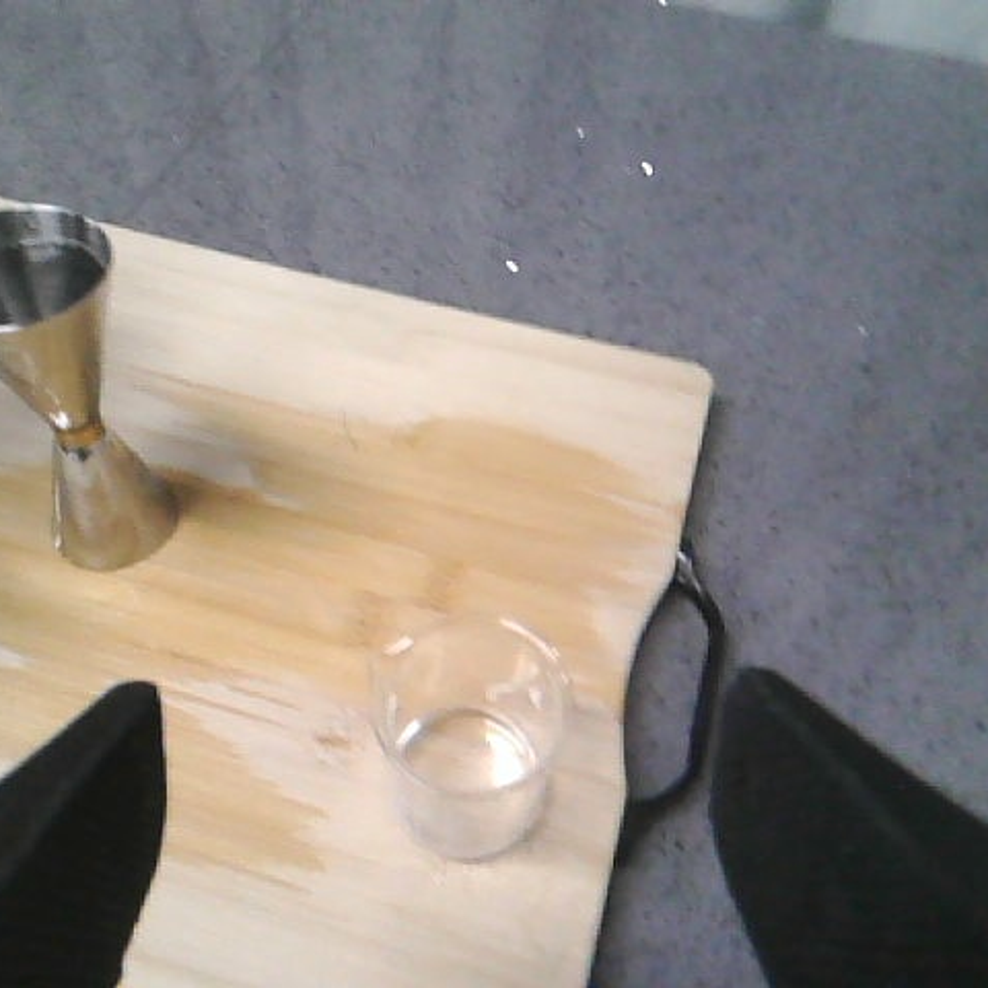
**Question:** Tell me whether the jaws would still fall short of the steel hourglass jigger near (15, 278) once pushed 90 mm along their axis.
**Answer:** yep

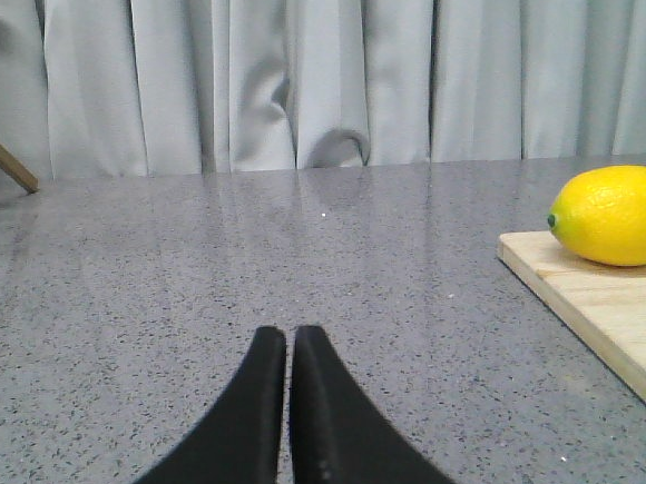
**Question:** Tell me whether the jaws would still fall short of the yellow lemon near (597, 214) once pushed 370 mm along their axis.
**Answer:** nope

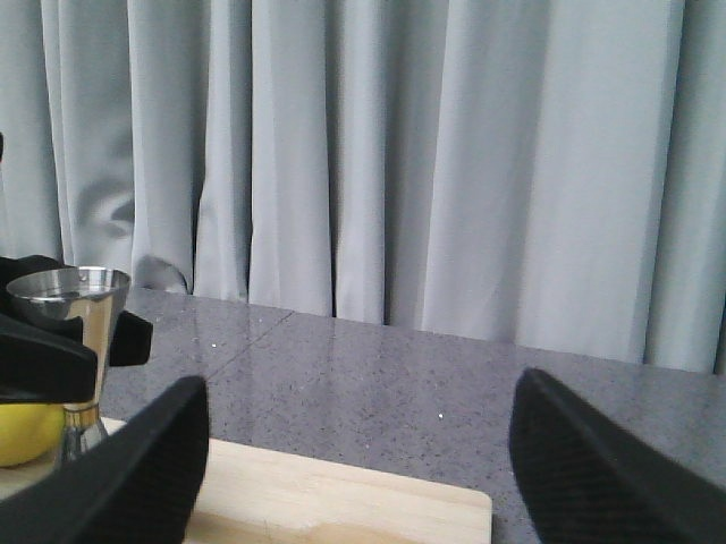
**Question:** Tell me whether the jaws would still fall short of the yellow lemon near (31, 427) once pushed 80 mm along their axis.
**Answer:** yep

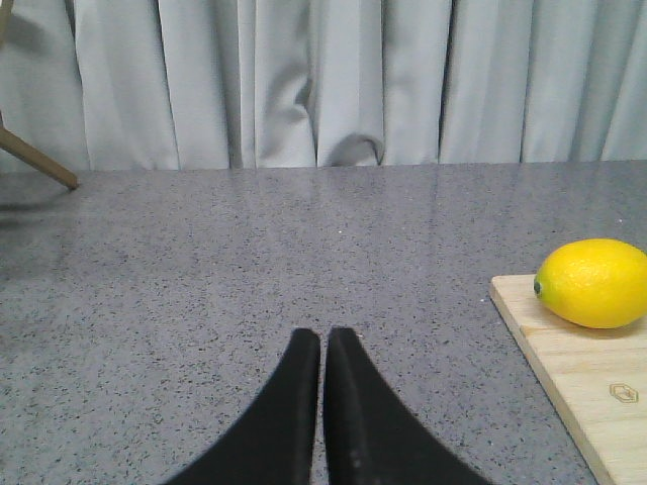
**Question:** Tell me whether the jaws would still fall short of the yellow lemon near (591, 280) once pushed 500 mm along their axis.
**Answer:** nope

